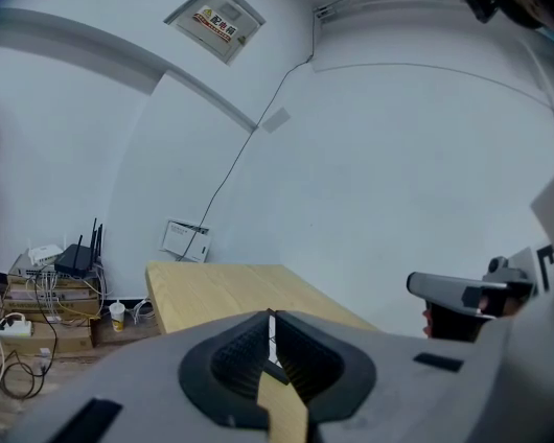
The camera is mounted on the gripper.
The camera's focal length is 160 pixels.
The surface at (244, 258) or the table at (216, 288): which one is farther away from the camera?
surface at (244, 258)

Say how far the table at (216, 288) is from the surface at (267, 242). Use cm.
52.8

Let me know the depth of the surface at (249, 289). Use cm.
42.0

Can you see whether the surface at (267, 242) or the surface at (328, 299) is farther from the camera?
surface at (267, 242)

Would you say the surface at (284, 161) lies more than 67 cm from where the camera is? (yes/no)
yes

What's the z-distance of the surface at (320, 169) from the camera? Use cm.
77.2

